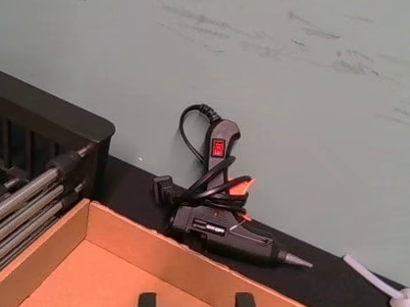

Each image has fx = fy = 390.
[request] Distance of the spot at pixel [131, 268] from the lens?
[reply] About 28.4 cm
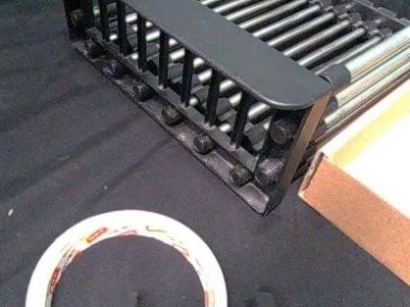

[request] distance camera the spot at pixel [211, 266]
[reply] About 18.7 cm
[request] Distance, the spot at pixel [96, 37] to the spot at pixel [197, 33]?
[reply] About 14.7 cm
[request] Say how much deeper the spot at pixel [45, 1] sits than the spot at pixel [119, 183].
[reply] About 14.1 cm
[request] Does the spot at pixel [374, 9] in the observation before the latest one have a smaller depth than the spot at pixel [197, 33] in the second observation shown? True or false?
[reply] False
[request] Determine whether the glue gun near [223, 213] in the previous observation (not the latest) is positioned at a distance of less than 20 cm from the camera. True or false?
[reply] False
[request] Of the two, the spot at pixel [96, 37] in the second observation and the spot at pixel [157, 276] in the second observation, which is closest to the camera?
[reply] The spot at pixel [157, 276] in the second observation
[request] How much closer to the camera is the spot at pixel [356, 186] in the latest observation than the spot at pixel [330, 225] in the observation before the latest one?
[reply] 15.0 cm
